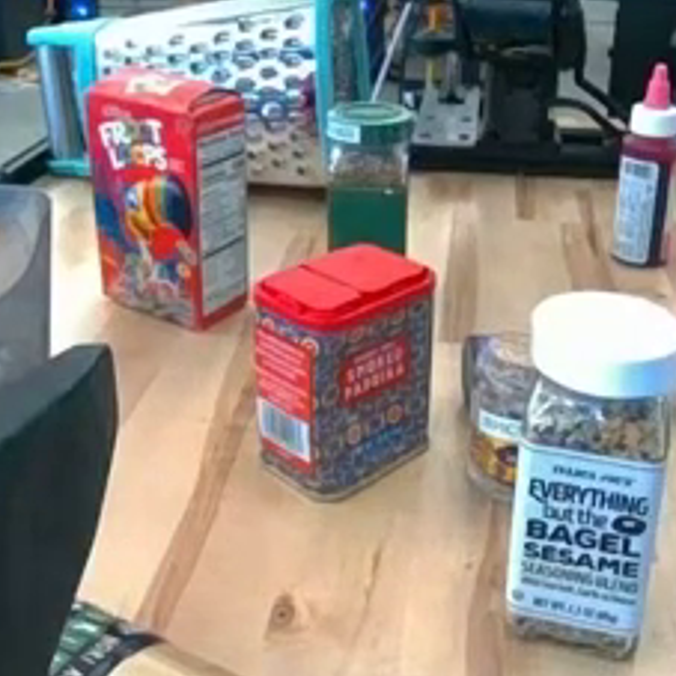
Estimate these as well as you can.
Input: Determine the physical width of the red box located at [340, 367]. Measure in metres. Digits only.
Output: 0.074
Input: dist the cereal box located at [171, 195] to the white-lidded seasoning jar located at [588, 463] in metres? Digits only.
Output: 0.286
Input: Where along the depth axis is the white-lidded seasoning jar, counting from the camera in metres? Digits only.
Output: 0.303
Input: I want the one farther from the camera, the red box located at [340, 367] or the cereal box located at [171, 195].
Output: cereal box
